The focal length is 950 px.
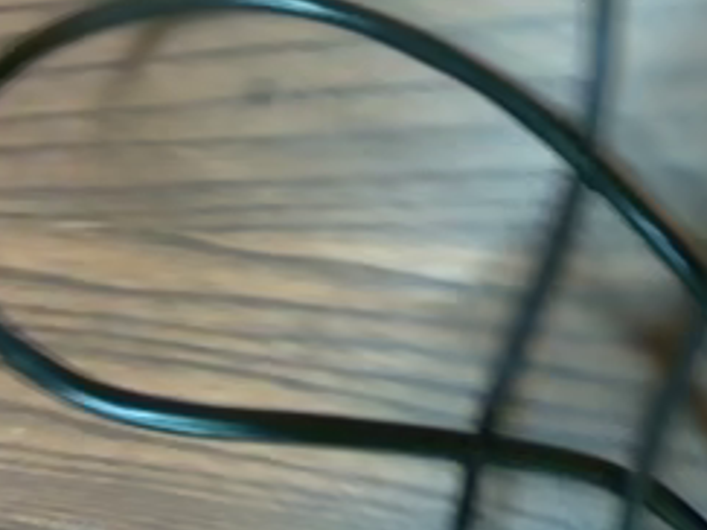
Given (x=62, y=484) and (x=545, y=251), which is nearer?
(x=545, y=251)

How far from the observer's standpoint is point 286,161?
0.187 metres

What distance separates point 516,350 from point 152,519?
9.3cm

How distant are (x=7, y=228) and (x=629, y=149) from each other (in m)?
0.135

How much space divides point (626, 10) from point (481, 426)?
0.082 metres

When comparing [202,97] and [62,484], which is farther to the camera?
[62,484]

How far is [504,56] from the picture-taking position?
167 millimetres

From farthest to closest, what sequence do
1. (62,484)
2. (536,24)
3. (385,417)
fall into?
(62,484), (385,417), (536,24)

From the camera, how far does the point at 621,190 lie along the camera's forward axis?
162 millimetres

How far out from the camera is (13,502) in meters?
0.228

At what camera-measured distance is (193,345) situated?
0.202 m

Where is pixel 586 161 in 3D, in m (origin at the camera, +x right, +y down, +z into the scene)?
(0.041, -0.018, 0.163)

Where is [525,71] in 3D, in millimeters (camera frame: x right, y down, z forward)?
(31, -35, 166)

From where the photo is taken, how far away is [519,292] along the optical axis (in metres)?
0.174

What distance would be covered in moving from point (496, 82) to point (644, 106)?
0.027 m

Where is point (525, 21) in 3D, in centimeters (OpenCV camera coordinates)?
(3.1, -4.3, 16.5)

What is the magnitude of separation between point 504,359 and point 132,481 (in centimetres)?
9.0

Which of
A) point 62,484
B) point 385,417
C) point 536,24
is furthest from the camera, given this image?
point 62,484

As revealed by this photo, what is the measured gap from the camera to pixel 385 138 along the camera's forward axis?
7.02 inches

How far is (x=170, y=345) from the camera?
204mm

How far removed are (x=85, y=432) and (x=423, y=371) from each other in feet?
0.267

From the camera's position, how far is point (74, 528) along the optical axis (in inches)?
8.78

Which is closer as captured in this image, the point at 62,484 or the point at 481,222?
the point at 481,222
